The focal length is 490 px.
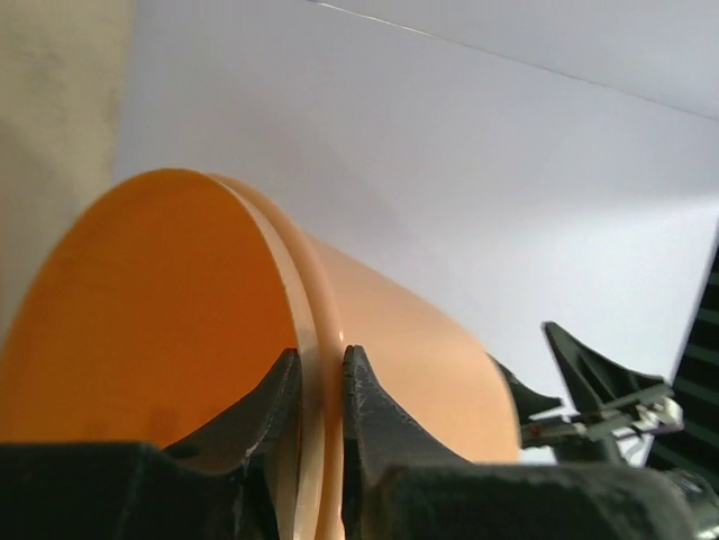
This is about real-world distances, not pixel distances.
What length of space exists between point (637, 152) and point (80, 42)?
0.744 metres

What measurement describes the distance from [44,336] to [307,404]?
17.6 cm

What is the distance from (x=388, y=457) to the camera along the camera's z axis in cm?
7.0

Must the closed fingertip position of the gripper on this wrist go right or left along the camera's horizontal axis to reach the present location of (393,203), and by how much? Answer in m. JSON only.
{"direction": "right", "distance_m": 0.055}

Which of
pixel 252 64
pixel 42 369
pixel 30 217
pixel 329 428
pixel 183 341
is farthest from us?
pixel 252 64

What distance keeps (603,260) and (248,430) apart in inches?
30.57

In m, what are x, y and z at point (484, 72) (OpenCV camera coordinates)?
(0.169, -0.267, 0.657)

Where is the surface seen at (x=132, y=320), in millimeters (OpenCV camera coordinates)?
(-104, 23, 218)

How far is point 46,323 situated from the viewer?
231 mm

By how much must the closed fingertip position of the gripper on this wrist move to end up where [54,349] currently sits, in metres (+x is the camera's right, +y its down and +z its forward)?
(-0.137, 0.013, 0.080)

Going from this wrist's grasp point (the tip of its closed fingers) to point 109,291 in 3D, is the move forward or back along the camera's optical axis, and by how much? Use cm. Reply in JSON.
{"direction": "forward", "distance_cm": 7.3}

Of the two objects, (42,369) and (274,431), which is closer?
(274,431)

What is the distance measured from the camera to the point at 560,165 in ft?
2.320

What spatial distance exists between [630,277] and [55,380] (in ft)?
2.597

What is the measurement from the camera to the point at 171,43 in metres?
0.544

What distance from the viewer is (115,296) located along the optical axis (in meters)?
0.221

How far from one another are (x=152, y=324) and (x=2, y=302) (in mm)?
106

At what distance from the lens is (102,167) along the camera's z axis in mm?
421

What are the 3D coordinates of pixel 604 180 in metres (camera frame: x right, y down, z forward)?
(0.370, -0.135, 0.732)

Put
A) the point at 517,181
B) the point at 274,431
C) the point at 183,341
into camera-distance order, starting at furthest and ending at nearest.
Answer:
1. the point at 517,181
2. the point at 183,341
3. the point at 274,431

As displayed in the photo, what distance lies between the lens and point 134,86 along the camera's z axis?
53.5 centimetres

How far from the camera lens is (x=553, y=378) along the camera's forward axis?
0.746 metres

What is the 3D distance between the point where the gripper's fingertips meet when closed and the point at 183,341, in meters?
0.089

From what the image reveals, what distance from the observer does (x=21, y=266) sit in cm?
27.2

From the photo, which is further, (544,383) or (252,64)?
(544,383)

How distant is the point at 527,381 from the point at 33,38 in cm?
70.6
